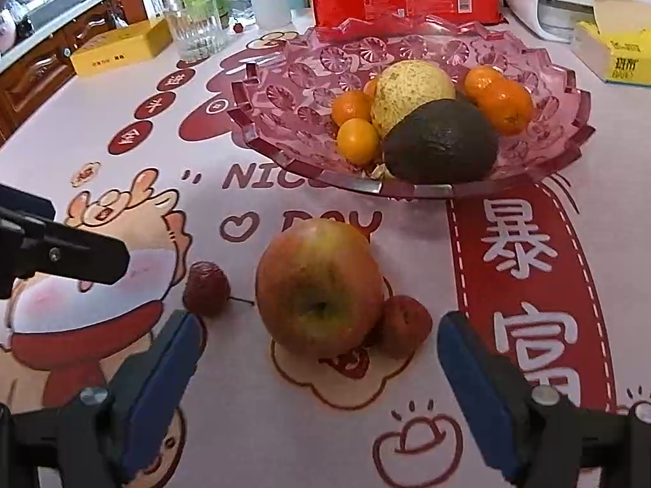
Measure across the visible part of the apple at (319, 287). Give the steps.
Real size ≈ 6.0 cm
Edges: (258, 311), (377, 266)
Size in the image = √((377 - 258)² + (311 - 266)²) = 127 px
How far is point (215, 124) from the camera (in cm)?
38.8
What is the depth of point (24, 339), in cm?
22.6
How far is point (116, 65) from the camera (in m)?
0.586
